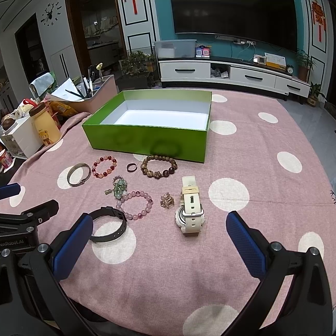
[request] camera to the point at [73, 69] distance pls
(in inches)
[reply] 78.6 inches
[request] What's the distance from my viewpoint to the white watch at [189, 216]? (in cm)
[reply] 17.9 centimetres
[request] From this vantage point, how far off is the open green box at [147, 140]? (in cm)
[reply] 30.2 centimetres
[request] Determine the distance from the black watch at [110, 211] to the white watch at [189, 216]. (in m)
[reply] 0.126 metres
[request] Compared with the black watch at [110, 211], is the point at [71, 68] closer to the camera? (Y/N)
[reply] N
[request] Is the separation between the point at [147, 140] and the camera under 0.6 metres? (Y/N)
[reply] Y
